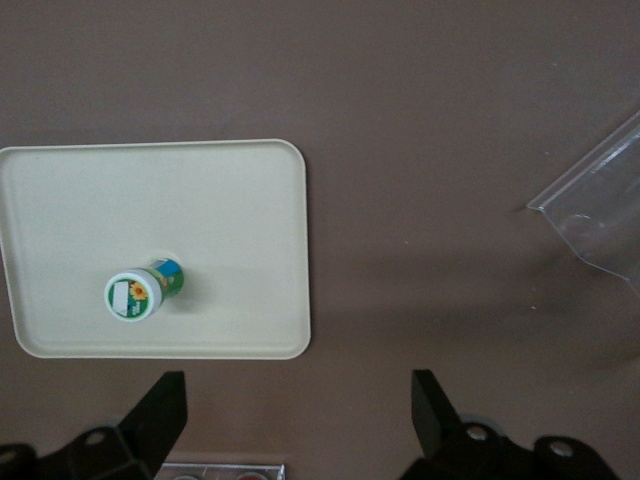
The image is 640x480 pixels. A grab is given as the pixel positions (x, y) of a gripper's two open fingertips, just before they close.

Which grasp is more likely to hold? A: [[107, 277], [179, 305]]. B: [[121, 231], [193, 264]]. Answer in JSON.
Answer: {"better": "A", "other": "misses"}

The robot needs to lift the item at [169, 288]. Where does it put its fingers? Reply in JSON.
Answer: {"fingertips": [[125, 260], [162, 317]]}

